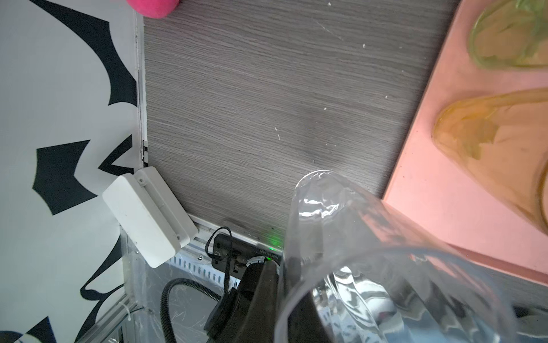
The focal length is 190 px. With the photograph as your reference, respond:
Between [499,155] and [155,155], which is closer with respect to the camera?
[499,155]

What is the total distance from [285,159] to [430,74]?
7.25 inches

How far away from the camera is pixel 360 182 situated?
25.2cm

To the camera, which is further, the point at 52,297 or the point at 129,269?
the point at 129,269

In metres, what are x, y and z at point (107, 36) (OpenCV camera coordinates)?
(-0.264, -0.181, 0.291)

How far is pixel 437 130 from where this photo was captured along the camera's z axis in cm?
20.5

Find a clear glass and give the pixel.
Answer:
(385,267)

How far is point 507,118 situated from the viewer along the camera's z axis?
12.0 centimetres

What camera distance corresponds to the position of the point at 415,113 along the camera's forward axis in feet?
0.698

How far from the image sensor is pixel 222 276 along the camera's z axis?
1.176ft

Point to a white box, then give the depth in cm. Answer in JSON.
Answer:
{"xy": [148, 213], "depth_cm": 28.6}

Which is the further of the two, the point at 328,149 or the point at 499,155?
the point at 328,149

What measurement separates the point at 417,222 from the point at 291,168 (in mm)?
174

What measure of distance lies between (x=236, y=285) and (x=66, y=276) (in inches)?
11.09

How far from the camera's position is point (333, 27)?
21.2 cm

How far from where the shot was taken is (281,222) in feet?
0.982

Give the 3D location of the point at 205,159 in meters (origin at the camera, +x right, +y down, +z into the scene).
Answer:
(-0.118, -0.007, 0.301)

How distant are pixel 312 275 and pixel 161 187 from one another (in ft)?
1.052

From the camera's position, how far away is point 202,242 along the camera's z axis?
350 mm
